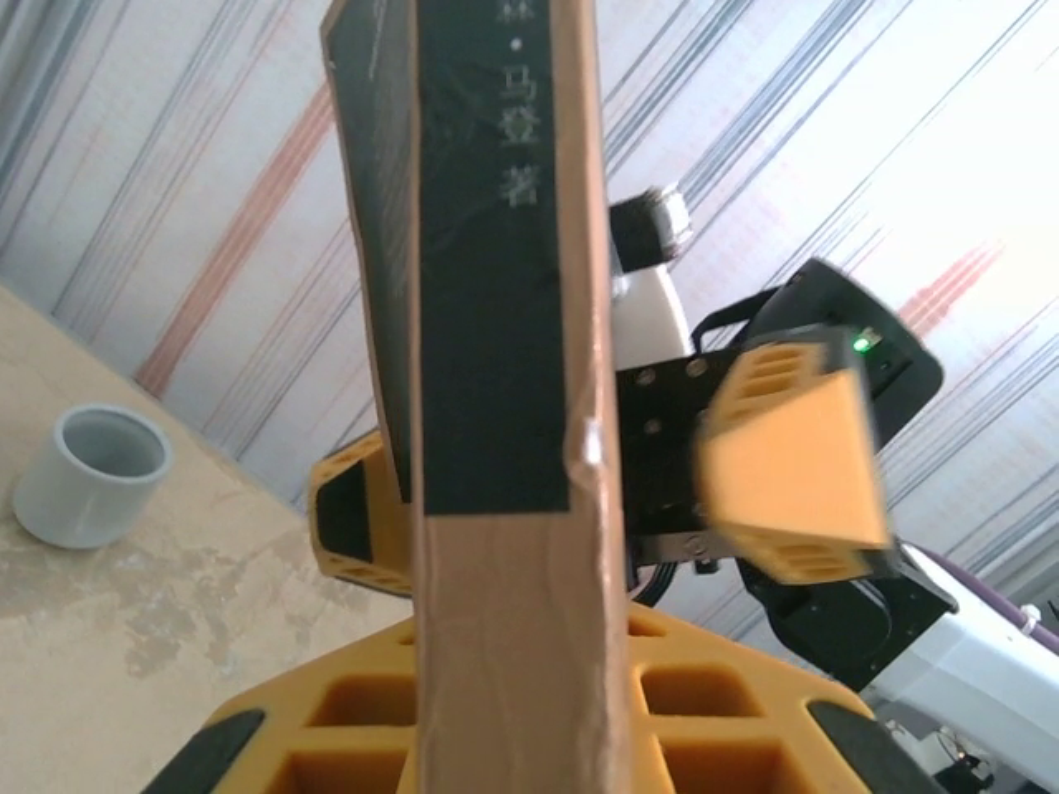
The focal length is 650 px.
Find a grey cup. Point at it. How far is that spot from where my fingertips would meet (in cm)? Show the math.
Where the fingertips would meet: at (537, 637), depth ≈ 9.3 cm
Grey cup: at (90, 480), depth ≈ 41.9 cm
Forward = object depth - fingertip depth = 41.9 - 9.3 = 32.6 cm
Right of the fingertips ≈ -28.5 cm
Down from the fingertips ≈ 2.0 cm
Total distance = √(forward² + right² + down²) = √(32.6² + (-28.5)² + 2.0²) = 43.3 cm
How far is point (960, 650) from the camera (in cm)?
25.3
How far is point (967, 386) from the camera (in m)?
0.58
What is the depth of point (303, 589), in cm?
55.9
